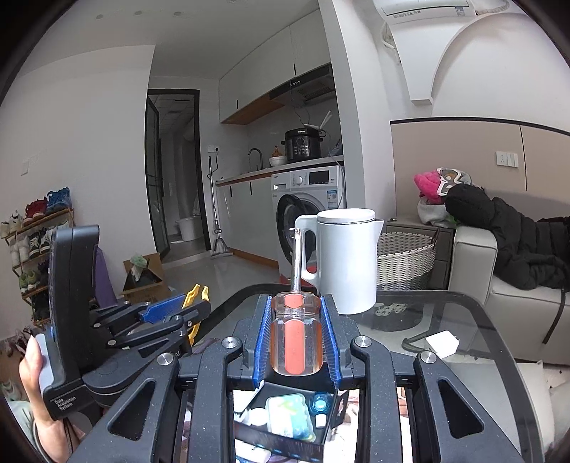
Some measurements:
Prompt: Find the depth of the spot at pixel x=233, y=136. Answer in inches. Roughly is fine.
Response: It's 97 inches away.

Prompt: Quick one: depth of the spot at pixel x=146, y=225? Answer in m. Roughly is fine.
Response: Looks like 1.43 metres.

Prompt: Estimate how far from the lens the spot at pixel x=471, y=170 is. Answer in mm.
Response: The camera is 1013 millimetres from the spot at pixel x=471, y=170.

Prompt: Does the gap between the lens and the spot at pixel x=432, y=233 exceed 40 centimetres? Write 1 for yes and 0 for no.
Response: 1

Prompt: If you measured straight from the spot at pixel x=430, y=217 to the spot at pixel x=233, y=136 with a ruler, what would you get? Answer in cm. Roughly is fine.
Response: Looks like 246 centimetres.

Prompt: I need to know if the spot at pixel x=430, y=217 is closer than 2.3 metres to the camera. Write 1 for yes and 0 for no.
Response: 1

